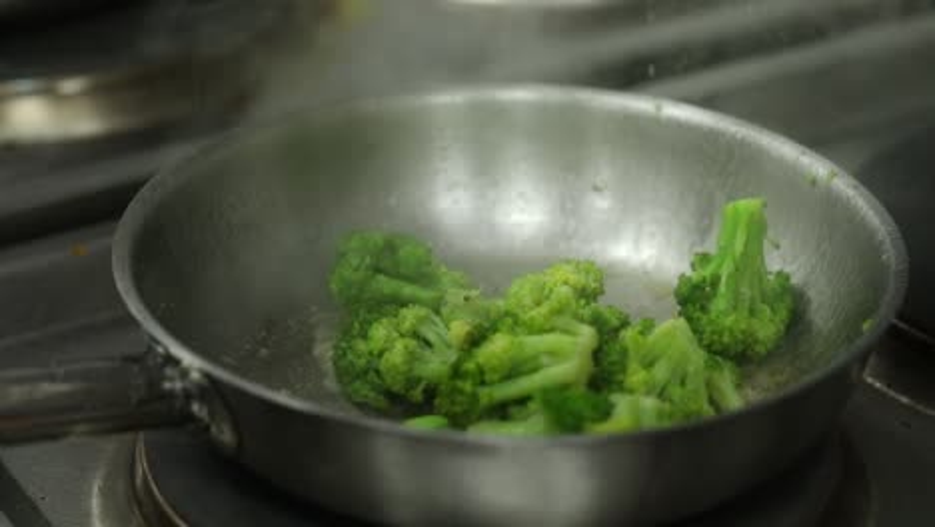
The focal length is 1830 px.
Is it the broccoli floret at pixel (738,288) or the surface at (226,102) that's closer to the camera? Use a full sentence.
From the camera's viewpoint, the closer of the broccoli floret at pixel (738,288) and the surface at (226,102) is the broccoli floret at pixel (738,288).

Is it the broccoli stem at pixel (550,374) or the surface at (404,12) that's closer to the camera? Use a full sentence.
From the camera's viewpoint, the closer of the broccoli stem at pixel (550,374) and the surface at (404,12) is the broccoli stem at pixel (550,374).

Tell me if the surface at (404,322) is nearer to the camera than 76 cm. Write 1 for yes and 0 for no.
1

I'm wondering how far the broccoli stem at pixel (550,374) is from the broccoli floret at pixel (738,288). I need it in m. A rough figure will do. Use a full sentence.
The vector from the broccoli floret at pixel (738,288) to the broccoli stem at pixel (550,374) has a length of 0.09 m.

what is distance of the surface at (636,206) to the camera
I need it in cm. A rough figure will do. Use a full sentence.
The distance from the camera to the surface at (636,206) is 69 cm.

